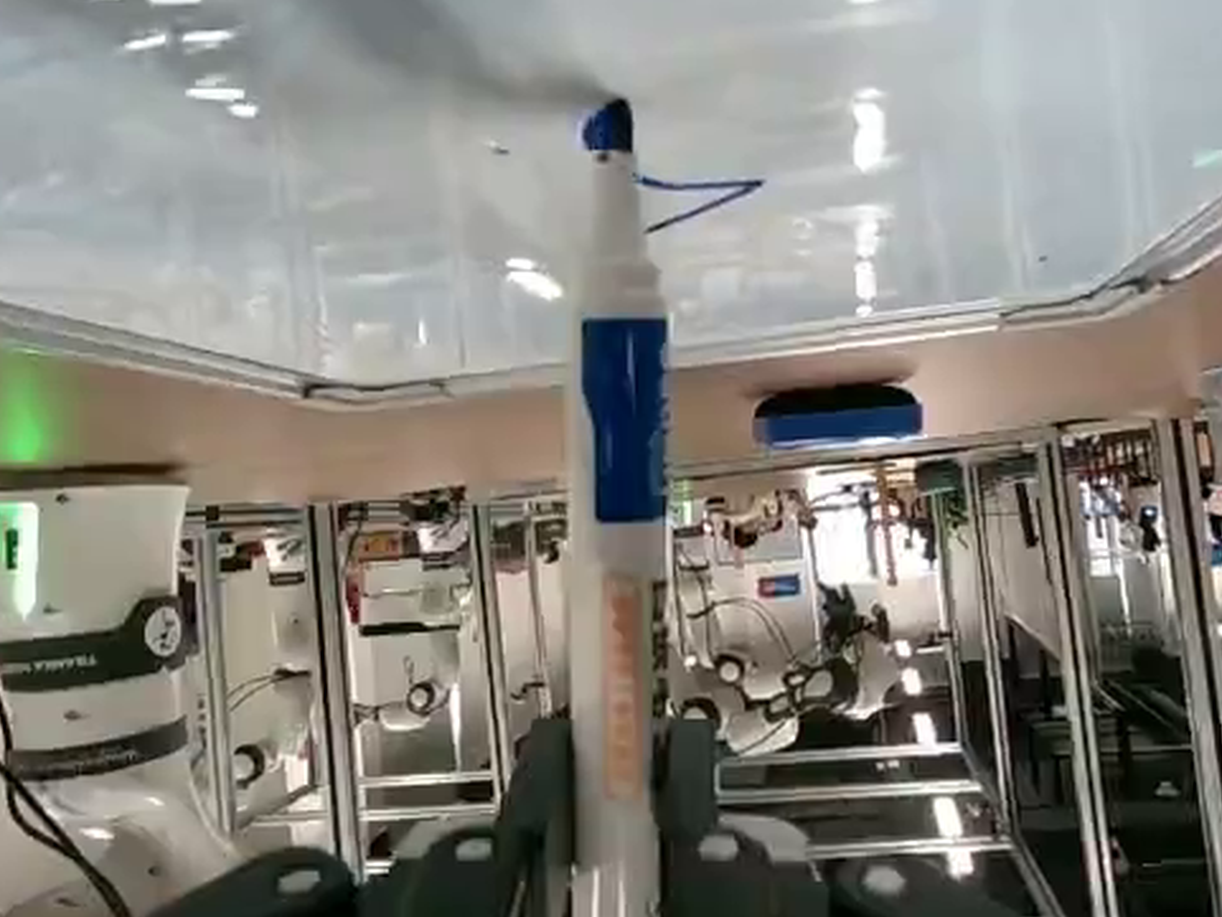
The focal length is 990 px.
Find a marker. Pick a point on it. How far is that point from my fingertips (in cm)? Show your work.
Where the fingertips would meet: pixel (625, 768), depth ≈ 15.6 cm
Marker: pixel (618, 356), depth ≈ 13.0 cm
Ahead = object depth − fingertip depth = 13.0 − 15.6 = -2.6 cm
Right of the fingertips ≈ 0.0 cm
Down from the fingertips ≈ -6.3 cm
Total distance = √(ahead² + right² + down²) = √((-2.6)² + 0.0² + (-6.3)²) = 6.8 cm
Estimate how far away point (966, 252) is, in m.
0.265
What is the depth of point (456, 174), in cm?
16.9
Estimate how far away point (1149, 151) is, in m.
0.193
